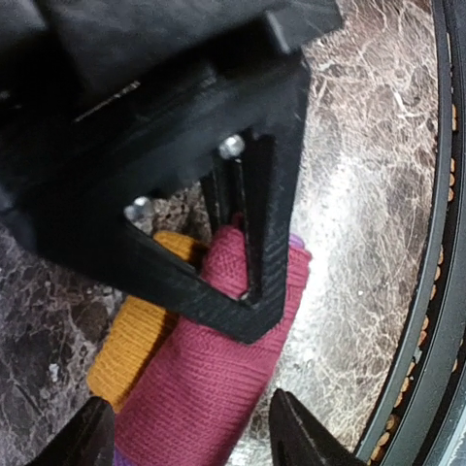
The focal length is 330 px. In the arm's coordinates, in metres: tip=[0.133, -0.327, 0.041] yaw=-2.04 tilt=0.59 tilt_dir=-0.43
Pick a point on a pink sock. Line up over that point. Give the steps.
Pink sock: pixel (184, 416)
Going straight down, the gripper lands at: (191, 408)
Error right in the picture ≈ -0.002 m
Error up in the picture ≈ -0.003 m
Picture right, in the arm's axes = (cos(yaw), sin(yaw)) = (cos(-2.04), sin(-2.04)) = (-0.452, -0.892)
Picture up, in the arm's axes = (-sin(yaw), cos(yaw)) = (0.892, -0.452)
Move = error right × picture right + error up × picture up = -0.002 × (-0.452, -0.892) + (-0.003) × (0.892, -0.452) = (-0.002, 0.003) m
Target = tip + move = (0.133, -0.327) + (-0.002, 0.003) = (0.131, -0.324) m
Length of the move = √((-0.002)² + 0.003²) = 0.004 m
Lined up already (within 0.02 m)? 0.004 < 0.02, so yes
